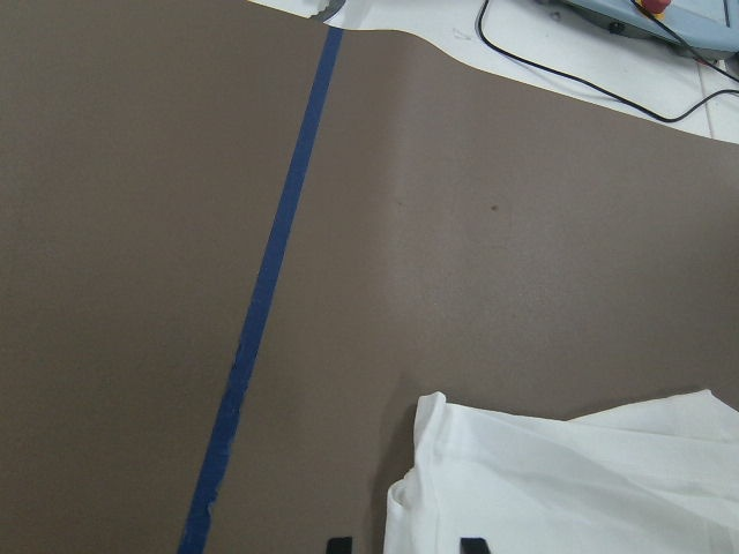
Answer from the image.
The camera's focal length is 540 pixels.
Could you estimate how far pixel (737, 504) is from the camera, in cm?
27.8
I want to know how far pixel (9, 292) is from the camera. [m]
0.245
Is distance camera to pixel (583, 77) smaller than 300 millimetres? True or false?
False
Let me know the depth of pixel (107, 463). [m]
0.224
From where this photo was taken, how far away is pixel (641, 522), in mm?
263
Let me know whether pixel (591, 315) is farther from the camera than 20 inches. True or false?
False
